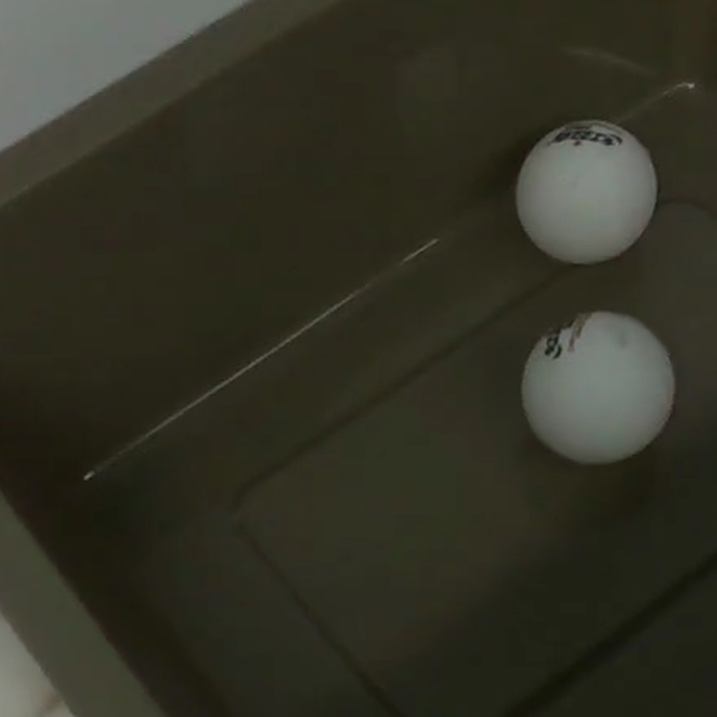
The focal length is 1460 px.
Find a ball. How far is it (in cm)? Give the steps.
Position in the image: (588, 176)
Opposite edges: (535, 243), (637, 141)
Apparent size = sqrt((637 - 535)^2 + (243 - 141)^2) = 144 px
True size: about 3.8 cm
Depth = focal length * true size / apparent size = 1460 * 3.8 / 144 = 38.5 cm
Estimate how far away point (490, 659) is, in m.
0.369
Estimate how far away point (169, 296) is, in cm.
38.6
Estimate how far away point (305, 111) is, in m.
0.374
